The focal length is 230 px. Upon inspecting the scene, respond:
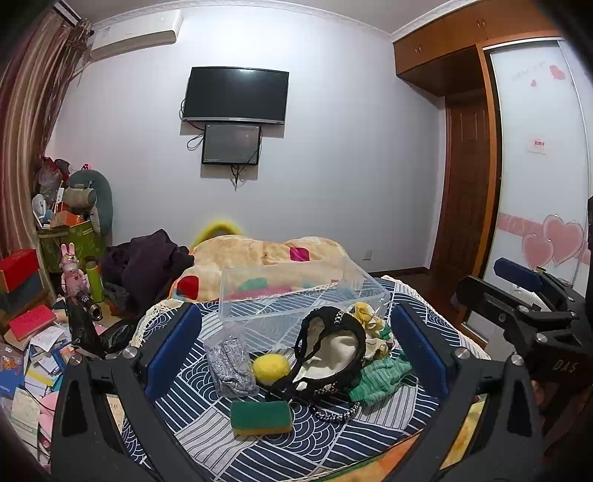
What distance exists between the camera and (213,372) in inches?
9.39

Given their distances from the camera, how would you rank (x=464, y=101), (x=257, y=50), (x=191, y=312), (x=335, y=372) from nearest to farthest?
(x=191, y=312) < (x=335, y=372) < (x=257, y=50) < (x=464, y=101)

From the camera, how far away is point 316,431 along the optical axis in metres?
0.184

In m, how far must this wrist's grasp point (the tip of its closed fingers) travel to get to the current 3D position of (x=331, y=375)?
0.148

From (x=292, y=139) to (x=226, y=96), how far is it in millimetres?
590

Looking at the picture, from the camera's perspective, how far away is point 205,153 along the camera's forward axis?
137.9cm

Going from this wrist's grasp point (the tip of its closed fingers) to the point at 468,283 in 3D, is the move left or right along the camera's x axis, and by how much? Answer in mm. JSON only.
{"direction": "right", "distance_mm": 106}

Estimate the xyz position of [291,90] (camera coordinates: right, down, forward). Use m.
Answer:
(-0.040, -1.146, 1.475)

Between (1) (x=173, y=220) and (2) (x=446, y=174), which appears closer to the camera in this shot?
(1) (x=173, y=220)

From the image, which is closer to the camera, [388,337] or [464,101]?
[388,337]

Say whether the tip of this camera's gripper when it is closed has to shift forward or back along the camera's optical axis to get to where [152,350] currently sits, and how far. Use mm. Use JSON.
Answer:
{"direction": "back", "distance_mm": 64}

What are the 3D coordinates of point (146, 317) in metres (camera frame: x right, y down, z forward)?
(-0.311, 0.160, 0.376)

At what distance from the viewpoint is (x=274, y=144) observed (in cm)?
156.7

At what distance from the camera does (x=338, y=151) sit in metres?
1.714

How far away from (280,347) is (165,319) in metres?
0.227

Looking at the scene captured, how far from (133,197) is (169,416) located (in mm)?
1674

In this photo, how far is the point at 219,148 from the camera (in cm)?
139.7

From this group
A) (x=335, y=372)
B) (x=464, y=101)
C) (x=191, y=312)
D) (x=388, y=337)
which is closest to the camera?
(x=191, y=312)

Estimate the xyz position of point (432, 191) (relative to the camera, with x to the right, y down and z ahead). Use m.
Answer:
(1.468, -0.528, 2.112)

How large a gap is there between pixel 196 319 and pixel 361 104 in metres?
2.054

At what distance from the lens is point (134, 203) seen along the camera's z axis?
137.0cm

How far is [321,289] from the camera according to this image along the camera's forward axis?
0.484 m

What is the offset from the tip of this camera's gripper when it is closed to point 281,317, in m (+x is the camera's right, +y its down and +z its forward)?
(-0.020, 0.068, 0.160)

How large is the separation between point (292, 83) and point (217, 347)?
1805mm

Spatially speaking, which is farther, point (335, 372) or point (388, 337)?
point (388, 337)

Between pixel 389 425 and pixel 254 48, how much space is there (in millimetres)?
2087

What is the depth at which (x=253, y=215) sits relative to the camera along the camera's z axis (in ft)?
5.479
